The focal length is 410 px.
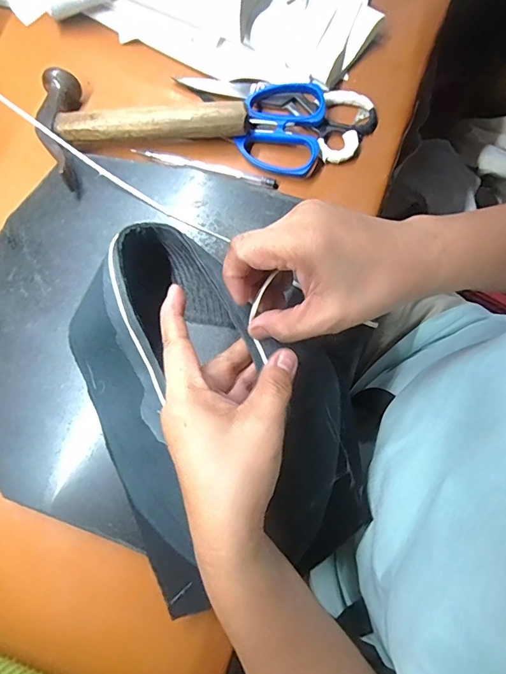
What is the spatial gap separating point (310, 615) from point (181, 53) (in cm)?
48.2

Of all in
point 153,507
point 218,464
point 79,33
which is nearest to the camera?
point 218,464

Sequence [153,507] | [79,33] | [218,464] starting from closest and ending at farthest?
[218,464]
[153,507]
[79,33]

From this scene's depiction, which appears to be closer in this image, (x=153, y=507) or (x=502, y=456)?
(x=502, y=456)

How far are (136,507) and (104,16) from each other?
1.501ft

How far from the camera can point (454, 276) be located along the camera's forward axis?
26.1cm

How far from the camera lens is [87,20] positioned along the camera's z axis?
413 mm

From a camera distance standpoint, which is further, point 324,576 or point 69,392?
point 324,576

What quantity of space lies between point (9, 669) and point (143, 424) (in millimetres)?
196

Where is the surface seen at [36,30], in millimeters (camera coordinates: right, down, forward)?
(-217, -306, 411)

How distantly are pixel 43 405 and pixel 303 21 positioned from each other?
0.41 m

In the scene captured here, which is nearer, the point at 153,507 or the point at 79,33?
the point at 153,507

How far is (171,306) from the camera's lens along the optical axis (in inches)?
10.45

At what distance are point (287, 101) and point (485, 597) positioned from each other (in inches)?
16.01

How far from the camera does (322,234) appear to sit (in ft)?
0.77

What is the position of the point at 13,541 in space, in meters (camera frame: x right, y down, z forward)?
(-0.207, 0.177, 0.356)

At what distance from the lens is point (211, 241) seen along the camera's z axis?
1.170 ft

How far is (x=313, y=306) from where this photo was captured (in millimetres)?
256

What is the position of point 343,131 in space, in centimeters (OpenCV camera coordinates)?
(8.4, -19.1, 38.2)

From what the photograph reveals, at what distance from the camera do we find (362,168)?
38.3cm

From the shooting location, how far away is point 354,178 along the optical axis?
1.255 feet

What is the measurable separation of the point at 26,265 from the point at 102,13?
0.26 meters

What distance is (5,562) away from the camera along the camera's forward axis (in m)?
0.35
